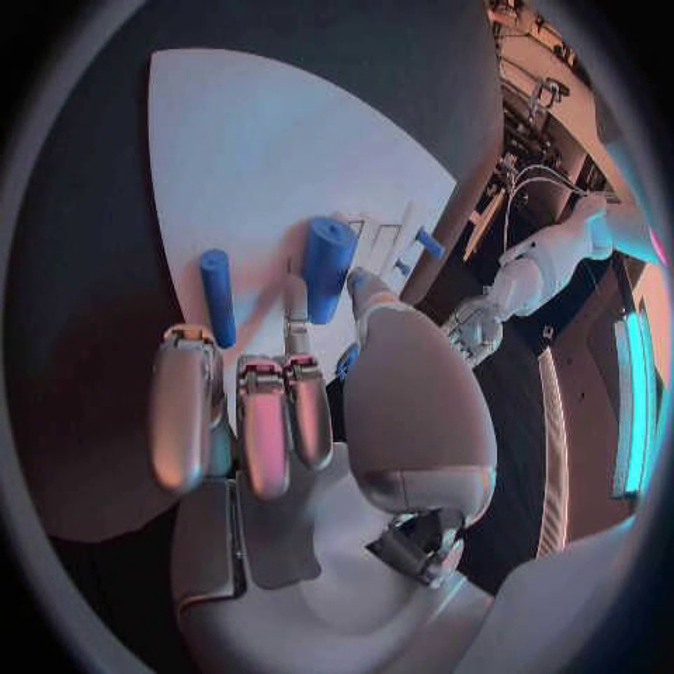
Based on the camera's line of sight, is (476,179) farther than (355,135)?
Yes

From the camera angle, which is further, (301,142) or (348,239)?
(348,239)

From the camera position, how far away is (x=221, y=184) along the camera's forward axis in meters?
0.067

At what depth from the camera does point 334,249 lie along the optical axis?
107mm

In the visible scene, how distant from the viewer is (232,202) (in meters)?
0.077

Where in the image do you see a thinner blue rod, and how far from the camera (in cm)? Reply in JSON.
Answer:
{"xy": [216, 296], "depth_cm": 8.5}

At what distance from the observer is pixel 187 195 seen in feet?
0.194

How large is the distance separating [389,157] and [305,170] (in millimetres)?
83

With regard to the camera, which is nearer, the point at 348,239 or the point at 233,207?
the point at 233,207

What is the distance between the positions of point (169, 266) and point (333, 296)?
104 millimetres

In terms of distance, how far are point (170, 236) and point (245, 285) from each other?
0.054 m

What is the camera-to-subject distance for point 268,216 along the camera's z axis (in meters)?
0.096

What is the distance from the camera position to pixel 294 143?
0.078m

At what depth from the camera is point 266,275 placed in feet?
0.395

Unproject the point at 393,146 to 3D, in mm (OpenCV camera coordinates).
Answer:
(51, -125, 121)

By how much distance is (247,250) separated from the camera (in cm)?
10.0

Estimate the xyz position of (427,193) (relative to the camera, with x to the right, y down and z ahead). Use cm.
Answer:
(12.5, -15.0, 20.2)
